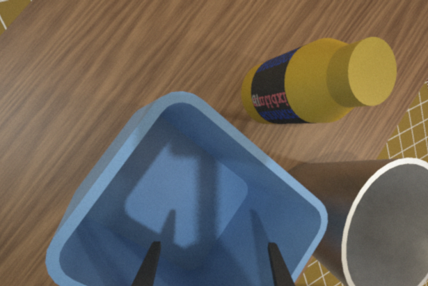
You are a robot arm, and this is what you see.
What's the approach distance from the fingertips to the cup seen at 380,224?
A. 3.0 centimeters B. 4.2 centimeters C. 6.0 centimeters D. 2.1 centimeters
C. 6.0 centimeters
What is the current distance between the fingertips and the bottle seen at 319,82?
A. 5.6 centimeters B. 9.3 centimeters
B. 9.3 centimeters
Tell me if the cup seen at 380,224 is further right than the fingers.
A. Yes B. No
A. Yes
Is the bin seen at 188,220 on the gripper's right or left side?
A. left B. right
A. left
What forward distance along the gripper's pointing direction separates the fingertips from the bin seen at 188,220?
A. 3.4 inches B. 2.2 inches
B. 2.2 inches
